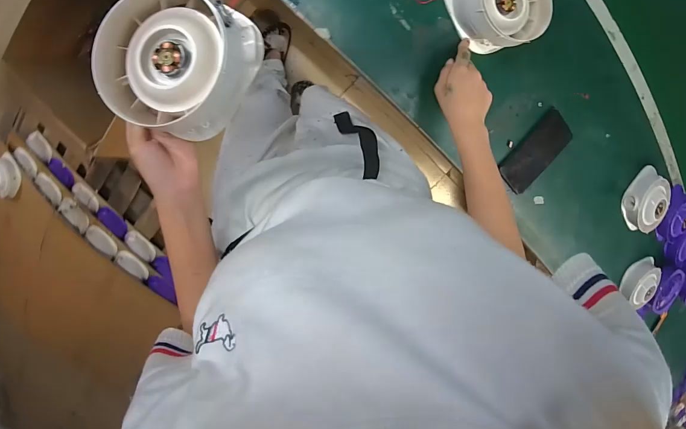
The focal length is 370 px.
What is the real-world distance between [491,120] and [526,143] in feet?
0.264

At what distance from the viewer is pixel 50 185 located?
38.83 inches

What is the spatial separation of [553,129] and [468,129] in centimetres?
25.3

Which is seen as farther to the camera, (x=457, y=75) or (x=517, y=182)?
(x=517, y=182)

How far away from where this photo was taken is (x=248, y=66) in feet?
1.022

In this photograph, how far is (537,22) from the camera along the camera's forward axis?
1.467ft

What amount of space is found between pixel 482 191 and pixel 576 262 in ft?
0.573

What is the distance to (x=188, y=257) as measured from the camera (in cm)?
35.7

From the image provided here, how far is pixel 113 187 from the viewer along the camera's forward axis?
1173mm

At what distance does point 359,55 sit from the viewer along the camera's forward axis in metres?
0.500

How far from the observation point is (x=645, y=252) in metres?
0.730

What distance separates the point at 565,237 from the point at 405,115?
1.442 feet

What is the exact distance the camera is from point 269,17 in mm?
1011

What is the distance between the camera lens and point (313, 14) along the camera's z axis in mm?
464

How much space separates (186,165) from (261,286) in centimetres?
18.9

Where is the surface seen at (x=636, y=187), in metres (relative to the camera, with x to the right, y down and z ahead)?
(0.636, -0.032, 0.620)

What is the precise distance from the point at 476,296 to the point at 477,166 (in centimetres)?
27.5

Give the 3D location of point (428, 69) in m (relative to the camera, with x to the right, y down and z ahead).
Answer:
(0.132, -0.218, 0.523)

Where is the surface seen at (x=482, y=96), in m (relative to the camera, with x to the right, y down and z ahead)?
(0.187, -0.153, 0.452)
